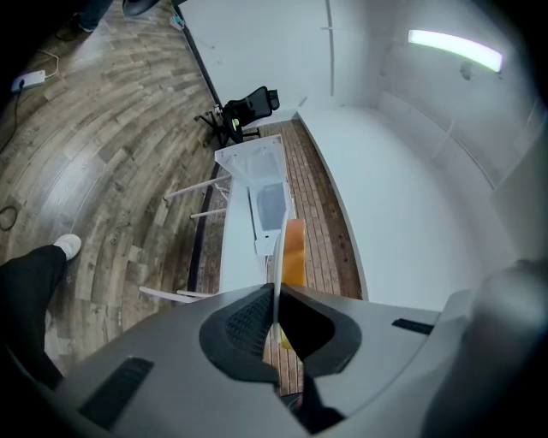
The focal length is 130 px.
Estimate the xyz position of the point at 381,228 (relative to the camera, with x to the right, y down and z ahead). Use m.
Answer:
(0.805, 0.067, 0.806)

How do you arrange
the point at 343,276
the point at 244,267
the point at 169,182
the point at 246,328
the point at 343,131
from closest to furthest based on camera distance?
the point at 246,328, the point at 244,267, the point at 343,276, the point at 169,182, the point at 343,131

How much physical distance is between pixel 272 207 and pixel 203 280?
2.952 ft

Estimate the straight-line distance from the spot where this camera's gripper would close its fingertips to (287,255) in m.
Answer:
0.023

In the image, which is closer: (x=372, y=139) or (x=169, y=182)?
(x=169, y=182)

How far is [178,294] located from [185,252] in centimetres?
38.1

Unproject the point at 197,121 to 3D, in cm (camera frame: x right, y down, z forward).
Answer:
(-103.8, -133.3, 135.1)

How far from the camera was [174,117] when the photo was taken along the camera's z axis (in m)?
0.957

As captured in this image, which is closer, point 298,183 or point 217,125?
point 298,183

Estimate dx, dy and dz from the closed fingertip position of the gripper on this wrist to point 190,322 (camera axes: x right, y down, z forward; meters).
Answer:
(-0.048, -0.004, -0.064)

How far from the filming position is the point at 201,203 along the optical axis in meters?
1.398

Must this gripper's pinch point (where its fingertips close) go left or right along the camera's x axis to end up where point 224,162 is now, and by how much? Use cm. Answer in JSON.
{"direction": "left", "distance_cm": 19.4}

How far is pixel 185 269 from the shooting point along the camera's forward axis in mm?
1002

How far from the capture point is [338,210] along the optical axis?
1.084 metres

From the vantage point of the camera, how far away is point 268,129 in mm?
2002

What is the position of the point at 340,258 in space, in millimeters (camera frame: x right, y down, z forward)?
(507, 298, 904)

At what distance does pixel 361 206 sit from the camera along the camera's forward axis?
3.002 feet

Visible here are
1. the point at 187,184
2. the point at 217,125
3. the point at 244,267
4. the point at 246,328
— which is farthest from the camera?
the point at 217,125

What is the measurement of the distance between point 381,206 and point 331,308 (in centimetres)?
119.1

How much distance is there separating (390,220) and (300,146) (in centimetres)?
138.4

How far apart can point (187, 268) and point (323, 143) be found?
1969 millimetres

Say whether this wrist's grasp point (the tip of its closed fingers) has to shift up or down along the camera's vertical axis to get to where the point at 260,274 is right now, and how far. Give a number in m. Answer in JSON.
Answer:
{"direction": "down", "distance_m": 0.290}

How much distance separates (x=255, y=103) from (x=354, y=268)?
2364 mm

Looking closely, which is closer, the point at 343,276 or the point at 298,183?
the point at 343,276

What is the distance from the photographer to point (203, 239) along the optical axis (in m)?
1.214

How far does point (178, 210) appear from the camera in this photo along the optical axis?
1052mm

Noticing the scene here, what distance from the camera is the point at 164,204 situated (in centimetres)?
90.5
